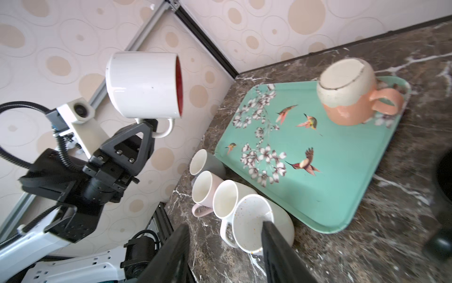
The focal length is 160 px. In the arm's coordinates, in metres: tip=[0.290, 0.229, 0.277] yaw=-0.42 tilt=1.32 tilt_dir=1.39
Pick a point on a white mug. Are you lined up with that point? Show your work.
White mug: pixel (144, 84)
Going straight down, the gripper lands at: (344, 270)
Gap right in the picture ≈ -0.068 m
Gap up in the picture ≈ 0.152 m
Picture right, in the arm's axes = (cos(yaw), sin(yaw)) = (cos(-0.42), sin(-0.42)) = (0.913, -0.408)
Picture up, in the arm's axes = (-sin(yaw), cos(yaw)) = (0.408, 0.913)
Move = gap right * picture right + gap up * picture up = -0.068 * (0.913, -0.408) + 0.152 * (0.408, 0.913) = (0.000, 0.167) m
New position = tip + move = (0.290, 0.229) + (0.000, 0.167) = (0.290, 0.396) m
Length of the move = sqrt(0.000^2 + 0.167^2) = 0.167 m
Lined up (within 0.02 m)? 0.167 >= 0.02, so no
